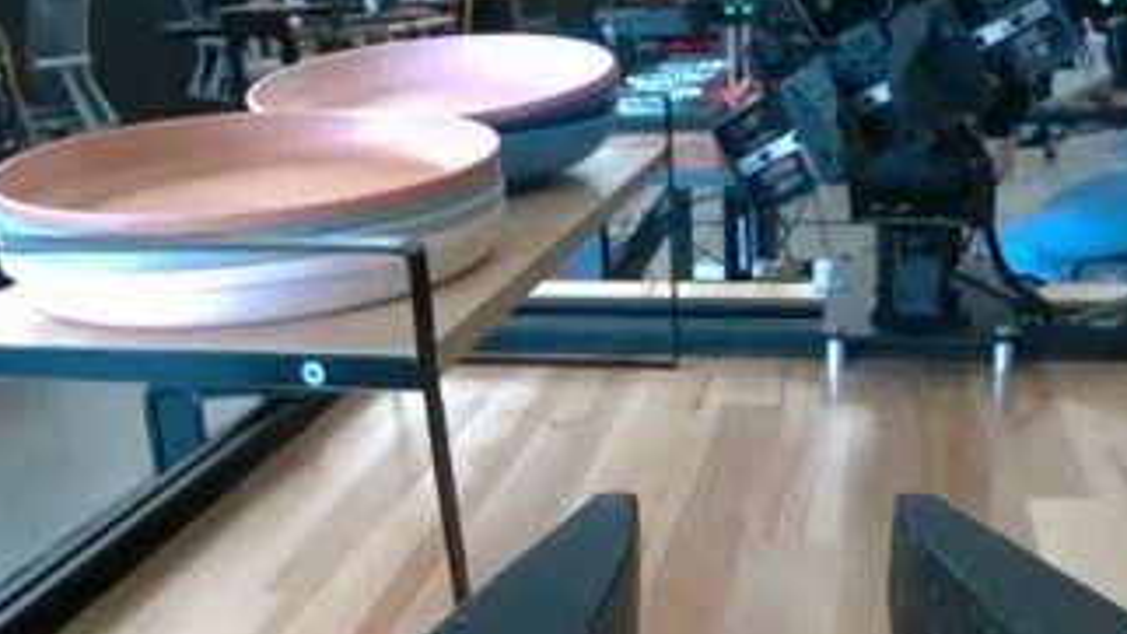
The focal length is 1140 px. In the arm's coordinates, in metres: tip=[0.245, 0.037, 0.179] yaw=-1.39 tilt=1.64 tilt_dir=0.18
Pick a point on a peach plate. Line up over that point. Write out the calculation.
Peach plate: at (236, 169)
Going straight down, the gripper lands: below the image
Error right in the image ≈ -0.205 m
Error up in the image ≈ 0.395 m
Image right, in the arm's axes = (cos(yaw), sin(yaw)) = (cos(-1.39), sin(-1.39)) = (0.180, -0.984)
Image up, in the arm's axes = (-sin(yaw), cos(yaw)) = (0.984, 0.180)
Move = error right × image right + error up × image up = -0.205 × (0.180, -0.984) + 0.395 × (0.984, 0.180) = (0.352, 0.273) m
Goal = tip + move = (0.245, 0.037) + (0.352, 0.273) = (0.597, 0.310) m
Distance to move = √(0.352² + 0.273²) = 0.445 m
Already lined up (within 0.02 m)? 0.445 ≥ 0.02, so no
